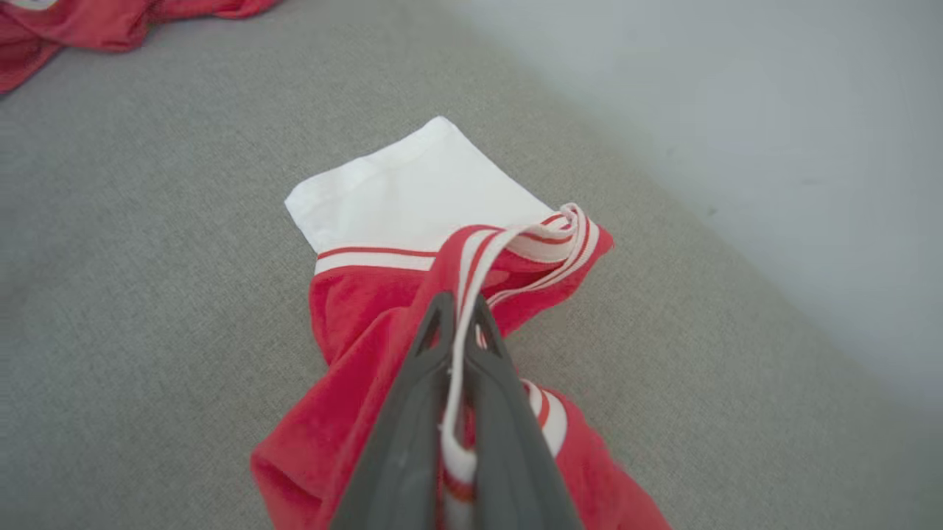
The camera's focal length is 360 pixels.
How long would the white fabric seen at [423, 188] be if I held it up to a ruler? No need to be exact. Reply in plain English.
The span of the white fabric seen at [423, 188] along its longest direction is 13cm.
What's the distance from my viewpoint to the white fabric seen at [423, 188]? No need to be exact. Reply in plain English.
The white fabric seen at [423, 188] has a depth from the camera of 23cm.
What is the depth value of the jersey seen at [421, 225]? No need to be exact. Reply in plain English.
Seen from the camera, the jersey seen at [421, 225] lies at a depth of 22cm.
